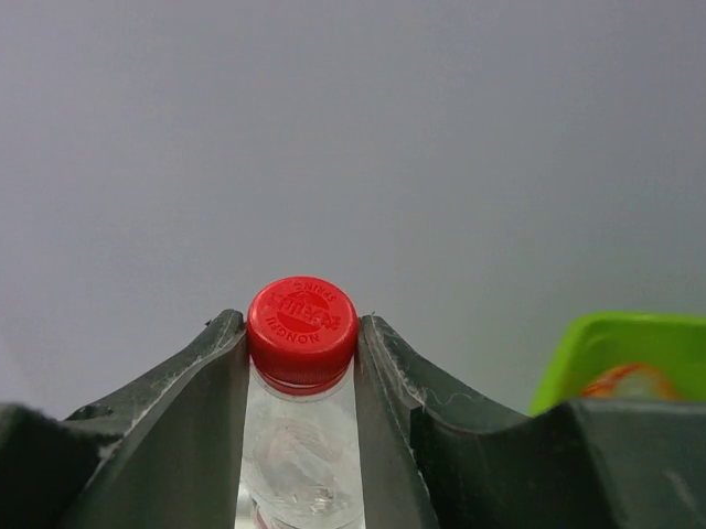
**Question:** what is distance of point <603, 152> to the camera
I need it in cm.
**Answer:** Its depth is about 60.0 centimetres.

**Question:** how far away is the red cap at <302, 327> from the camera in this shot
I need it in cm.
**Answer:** The red cap at <302, 327> sits about 12.2 centimetres away.

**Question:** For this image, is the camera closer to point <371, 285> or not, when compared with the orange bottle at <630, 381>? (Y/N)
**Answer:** N

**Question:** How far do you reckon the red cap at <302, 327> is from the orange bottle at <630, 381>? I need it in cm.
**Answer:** approx 52.8 centimetres

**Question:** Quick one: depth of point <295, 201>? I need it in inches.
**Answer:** Close to 25.6 inches.

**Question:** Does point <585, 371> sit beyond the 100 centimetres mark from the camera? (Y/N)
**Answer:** N

